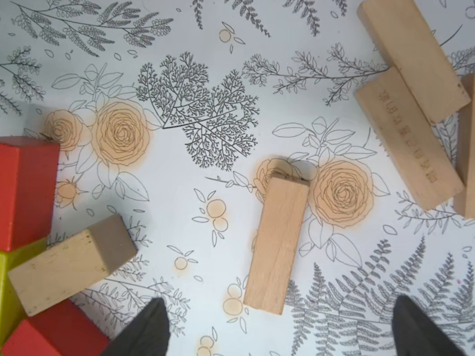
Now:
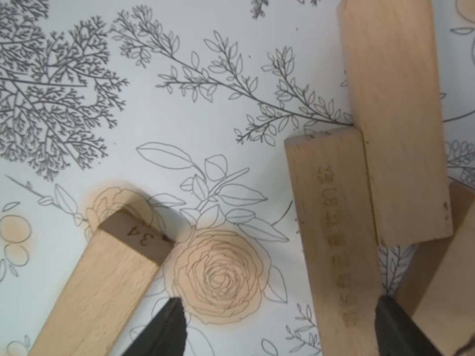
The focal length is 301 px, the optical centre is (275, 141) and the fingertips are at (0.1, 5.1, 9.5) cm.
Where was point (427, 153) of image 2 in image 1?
[437, 61]
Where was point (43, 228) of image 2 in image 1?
[232, 202]
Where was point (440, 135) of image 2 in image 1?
[441, 52]
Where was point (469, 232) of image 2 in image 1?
out of view
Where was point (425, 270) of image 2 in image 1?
[465, 130]
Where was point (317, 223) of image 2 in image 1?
[390, 124]
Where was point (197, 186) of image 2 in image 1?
[312, 141]
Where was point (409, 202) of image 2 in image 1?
[437, 91]
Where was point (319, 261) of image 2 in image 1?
[398, 147]
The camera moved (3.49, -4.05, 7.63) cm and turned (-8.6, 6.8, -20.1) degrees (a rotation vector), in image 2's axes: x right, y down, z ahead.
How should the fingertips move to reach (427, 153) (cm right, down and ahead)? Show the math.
Match in image 1: (437, 61)
Lens distortion: small, but non-square pixels can throw off triangulation
Depth ≈ 9.8 cm
Right of the camera = (x − centre x) × depth / focal length = (427 − 275) × 9.8 / 301 = 4.9 cm
Down from the camera = (y − centre y) × depth / focal length = (153 − 141) × 9.8 / 301 = 0.4 cm
From the fingertips = (right, down, depth) − fingertips = (4.9, 0.4, 9.8) − (0.1, 5.1, 9.5) = (4.8, -4.7, 0.3) cm
Would closing now pinch that exact spot? no
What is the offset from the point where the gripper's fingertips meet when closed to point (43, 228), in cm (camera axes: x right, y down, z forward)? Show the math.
Match in image 1: (232, 202)
Lens distortion: small
Without the rotation = (232, 202) rotated by (8.6, -6.8, 20.1) degrees = (185, 133)
Shift in x = 185 − 43 = 142 px
Pixels from centre = 185 − 275 = -90 px
Depth = (focal length × move right − pixels from centre × move ahead) / shift = (301 × 3.49 − (-90) × 7.63) / 142 = (1050.49 − (-686.7)) / 142 = 1737.19 / 142 = 12.2 cm
Right of the camera ≈ -9.4 cm
Down from the camera ≈ 3.3 cm
From the fingertips = (right, down, depth) − fingertips = (-9.4, 3.3, 12.2) − (0.1, 5.1, 9.5) = (-9.5, -1.8, 2.7) cm
Would closing now pinch that exact spot? no
